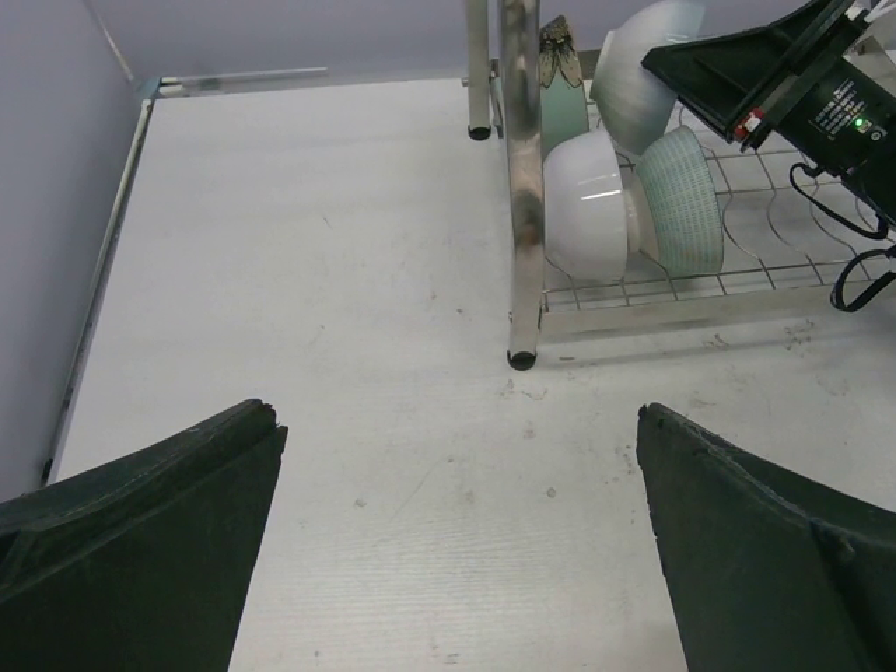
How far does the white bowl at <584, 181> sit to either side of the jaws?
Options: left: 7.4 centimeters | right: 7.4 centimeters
right: 7.4 centimeters

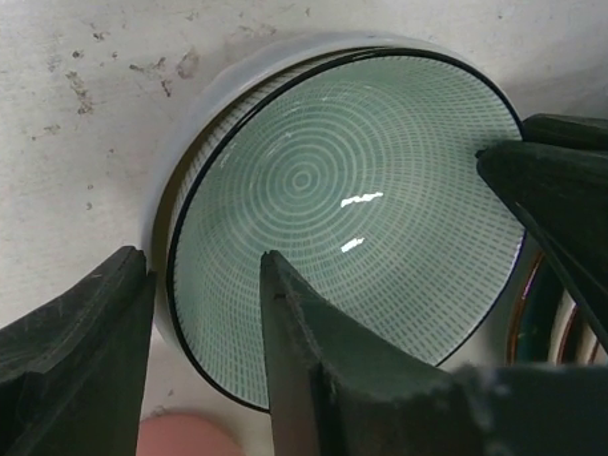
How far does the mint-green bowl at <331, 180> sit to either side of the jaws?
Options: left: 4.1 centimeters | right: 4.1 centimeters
right: 4.1 centimeters

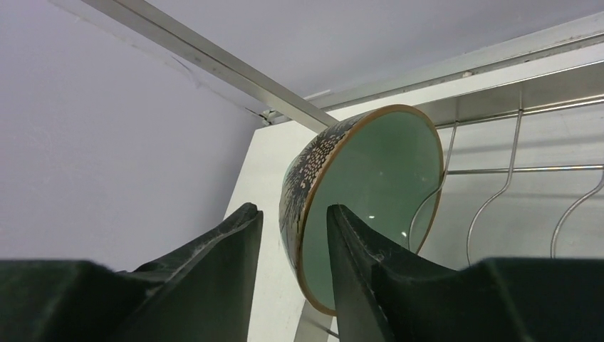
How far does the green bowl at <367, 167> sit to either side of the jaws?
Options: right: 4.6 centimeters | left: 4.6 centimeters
right: 4.6 centimeters

